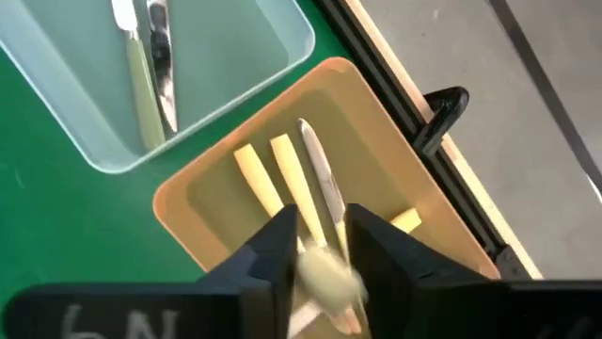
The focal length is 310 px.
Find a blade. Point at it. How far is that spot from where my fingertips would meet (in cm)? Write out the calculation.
Where the fingertips would meet: pixel (327, 222), depth ≈ 10.9 cm
Blade: pixel (323, 177), depth ≈ 29.7 cm
Forward = object depth − fingertip depth = 29.7 − 10.9 = 18.8 cm
Right of the fingertips ≈ 1.4 cm
Down from the fingertips ≈ -1.1 cm
Distance = √(forward² + right² + down²) = √(18.8² + 1.4² + (-1.1)²) = 18.9 cm
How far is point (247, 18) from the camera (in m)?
0.29
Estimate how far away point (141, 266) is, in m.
0.28
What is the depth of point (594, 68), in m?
1.47
